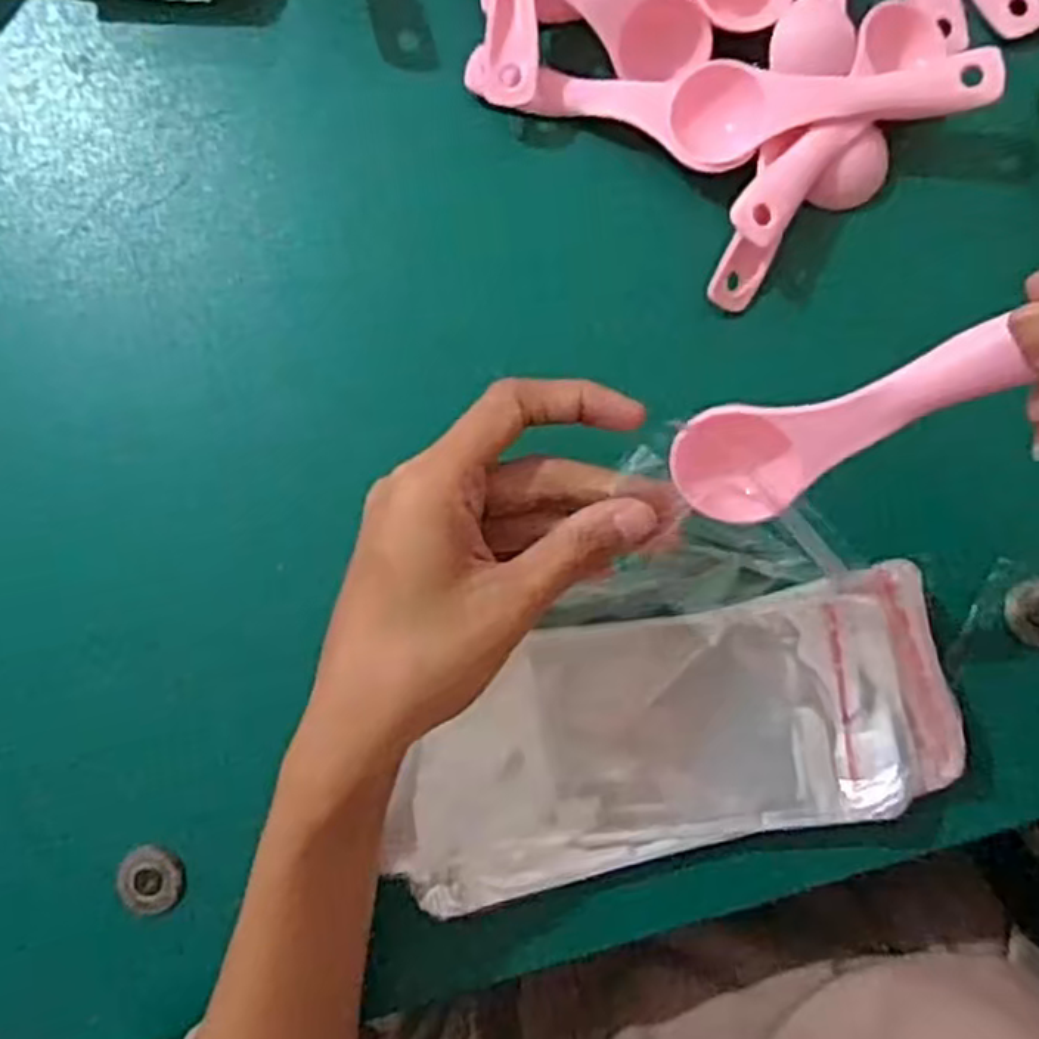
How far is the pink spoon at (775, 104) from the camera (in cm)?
35.8
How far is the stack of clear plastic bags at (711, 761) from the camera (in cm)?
34.5
